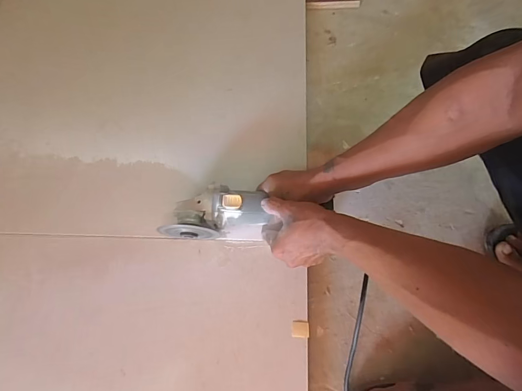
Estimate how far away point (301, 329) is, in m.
0.519
